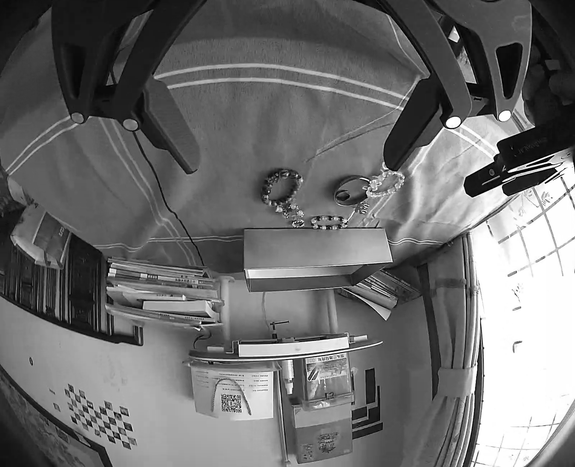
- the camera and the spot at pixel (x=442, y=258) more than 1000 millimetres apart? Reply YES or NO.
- NO.
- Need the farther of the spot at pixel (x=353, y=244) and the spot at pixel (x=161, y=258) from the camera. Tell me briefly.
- The spot at pixel (x=161, y=258), by depth.
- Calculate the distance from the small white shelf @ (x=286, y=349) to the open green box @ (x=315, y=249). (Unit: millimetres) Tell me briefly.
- About 227 millimetres apart.
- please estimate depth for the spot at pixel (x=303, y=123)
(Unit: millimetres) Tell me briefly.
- Roughly 191 millimetres.
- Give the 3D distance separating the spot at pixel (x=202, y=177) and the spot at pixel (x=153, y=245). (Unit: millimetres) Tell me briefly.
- Approximately 261 millimetres.
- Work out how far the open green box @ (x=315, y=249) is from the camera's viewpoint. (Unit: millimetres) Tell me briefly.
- Estimated at 377 millimetres.
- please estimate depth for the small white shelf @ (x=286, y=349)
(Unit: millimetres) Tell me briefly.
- 420 millimetres, roughly.
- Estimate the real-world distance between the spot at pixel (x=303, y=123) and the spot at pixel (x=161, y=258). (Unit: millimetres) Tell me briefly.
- That's roughly 447 millimetres.
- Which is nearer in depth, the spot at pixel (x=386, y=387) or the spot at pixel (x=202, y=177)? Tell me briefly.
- The spot at pixel (x=202, y=177) is in front.
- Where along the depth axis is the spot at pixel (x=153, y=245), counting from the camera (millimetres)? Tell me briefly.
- 407 millimetres, roughly.
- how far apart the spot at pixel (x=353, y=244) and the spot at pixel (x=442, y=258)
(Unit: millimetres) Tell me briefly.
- About 396 millimetres.
